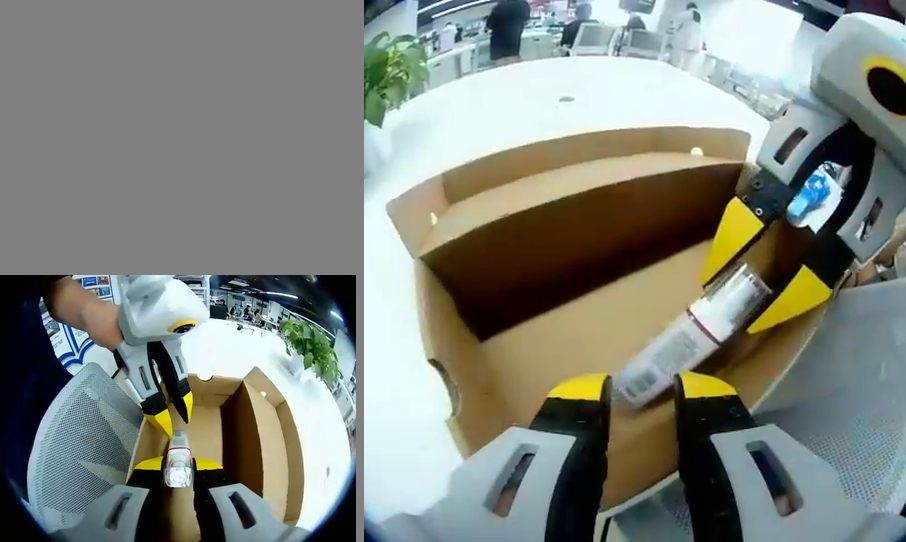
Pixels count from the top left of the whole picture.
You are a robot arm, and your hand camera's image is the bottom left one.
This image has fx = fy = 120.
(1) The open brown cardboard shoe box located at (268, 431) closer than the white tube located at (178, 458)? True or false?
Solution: false
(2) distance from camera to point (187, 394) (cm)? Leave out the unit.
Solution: 16.7
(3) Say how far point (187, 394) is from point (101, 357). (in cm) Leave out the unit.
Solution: 173.2
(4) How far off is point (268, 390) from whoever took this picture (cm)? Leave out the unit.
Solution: 20.6
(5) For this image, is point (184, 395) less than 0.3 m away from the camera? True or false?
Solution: true
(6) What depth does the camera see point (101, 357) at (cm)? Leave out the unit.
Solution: 130.4
